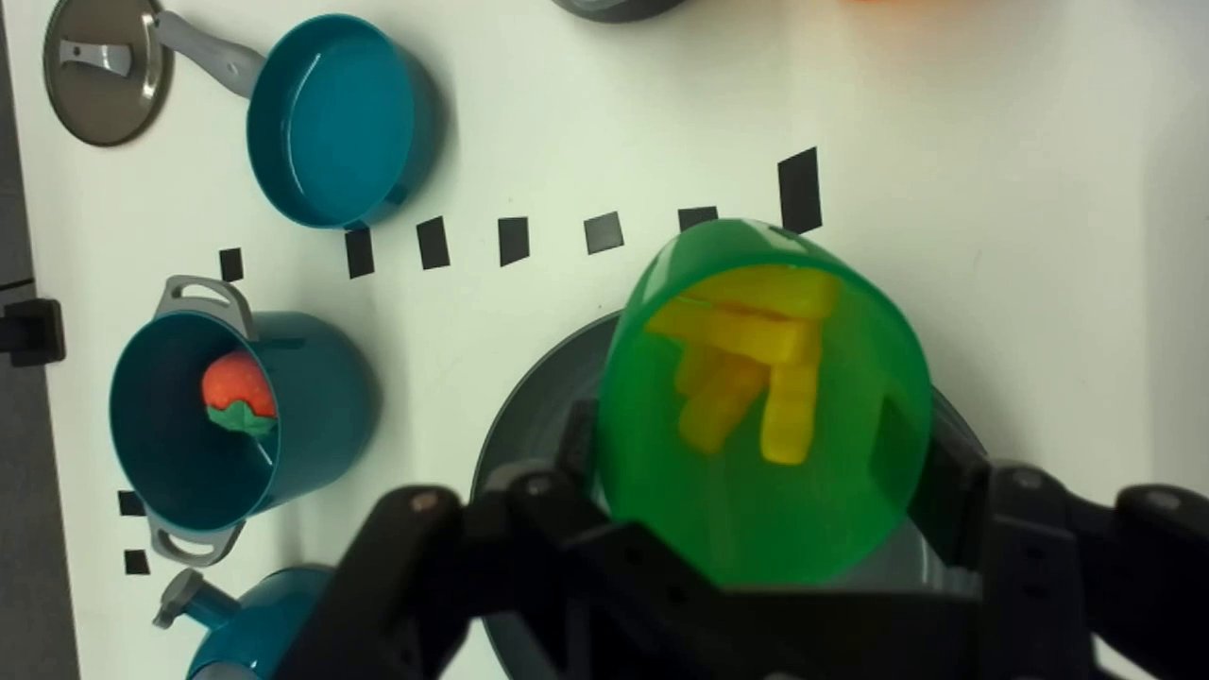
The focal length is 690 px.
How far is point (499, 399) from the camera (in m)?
0.380
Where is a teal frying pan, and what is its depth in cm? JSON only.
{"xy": [336, 124], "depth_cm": 39.8}
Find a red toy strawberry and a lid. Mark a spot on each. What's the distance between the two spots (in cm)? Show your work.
Red toy strawberry: at (233, 380), depth ~ 38.0 cm
Lid: at (112, 90), depth ~ 44.8 cm
Difference in the image plane ~ 21.6 cm
Depth difference = 44.8 - 38.0 = 6.8 cm
Distance = sqrt(difference in the image plane**2 + depth difference**2) = sqrt(21.6**2 + 6.8**2) = 22.6 cm
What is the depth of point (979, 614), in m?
0.082
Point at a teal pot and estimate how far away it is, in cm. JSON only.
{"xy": [327, 397], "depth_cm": 37.0}
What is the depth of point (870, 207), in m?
0.310
